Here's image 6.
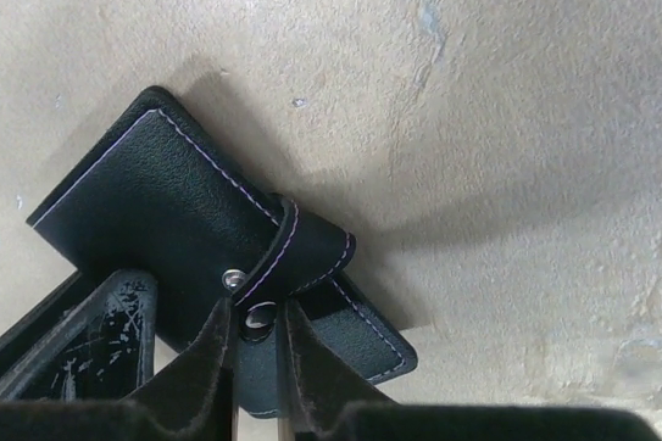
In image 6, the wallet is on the left.
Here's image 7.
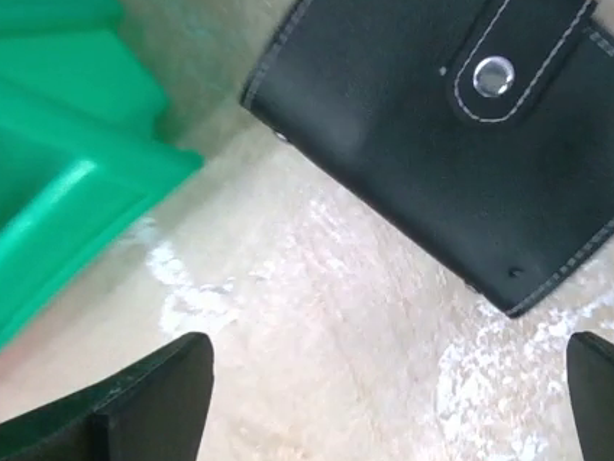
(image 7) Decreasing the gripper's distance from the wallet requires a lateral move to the right.
